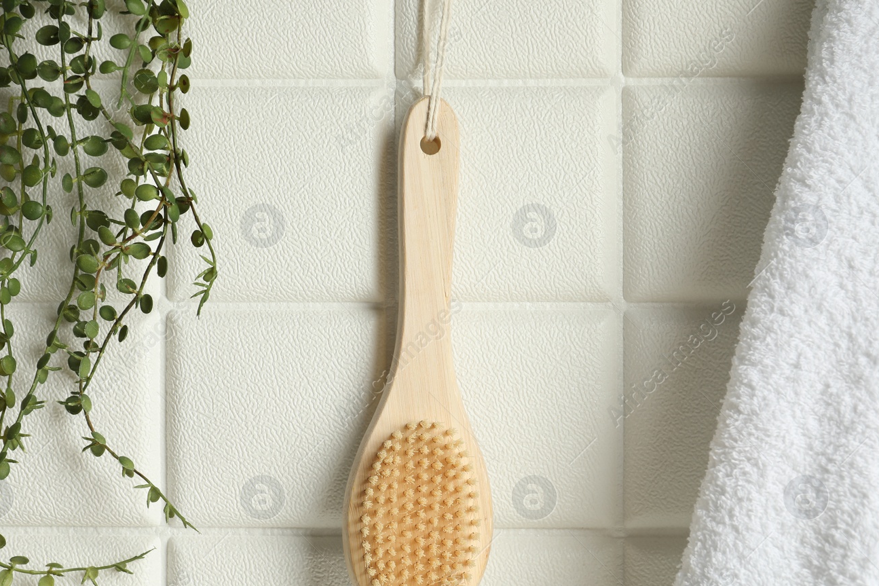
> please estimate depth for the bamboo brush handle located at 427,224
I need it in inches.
The bamboo brush handle located at 427,224 sits about 16.0 in away.
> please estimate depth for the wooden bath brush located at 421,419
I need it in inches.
The wooden bath brush located at 421,419 sits about 16.1 in away.
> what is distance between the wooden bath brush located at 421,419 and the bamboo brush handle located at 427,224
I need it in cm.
Roughly 9.2 cm.
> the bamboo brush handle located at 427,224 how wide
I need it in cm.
Close to 2.4 cm.
